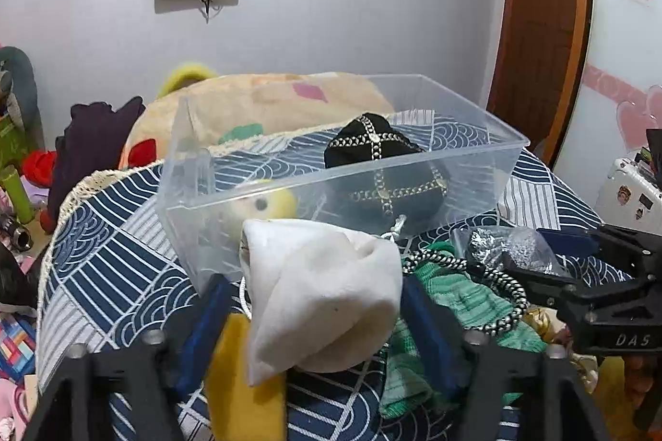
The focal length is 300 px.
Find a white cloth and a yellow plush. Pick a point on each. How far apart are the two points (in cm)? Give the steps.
White cloth: at (321, 291), depth ≈ 8.3 cm
Yellow plush: at (268, 205), depth ≈ 14.2 cm
Gap in the image plane ≈ 3.5 cm
Depth gap = 14.2 - 8.3 = 5.9 cm
Straight-line distance = √(gap in the image plane² + depth gap²) = √(3.5² + 5.9²) = 6.9 cm
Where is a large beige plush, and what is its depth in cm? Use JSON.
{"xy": [268, 104], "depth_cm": 27.3}
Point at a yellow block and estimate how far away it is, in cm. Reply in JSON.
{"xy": [244, 392], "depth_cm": 10.2}
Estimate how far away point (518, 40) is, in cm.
153.4
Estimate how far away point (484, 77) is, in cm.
196.7
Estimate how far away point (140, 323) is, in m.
0.15
